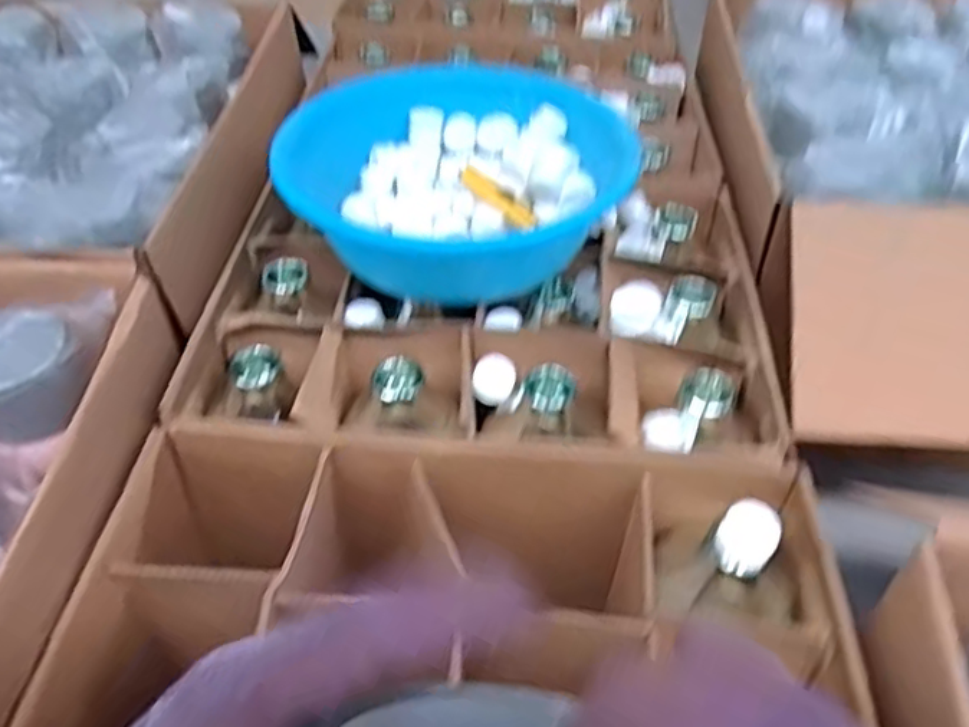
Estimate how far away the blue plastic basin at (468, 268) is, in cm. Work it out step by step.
Edges: (268, 156), (637, 182)
Actual span ≈ 44.0 cm
Span in the image = √((637 − 268)² + (182 − 156)²) = 370 px
Focal length ≈ 820 px
Depth = focal length × actual span ÷ span in the image = 820 × 44.0 ÷ 370 = 97.5 cm
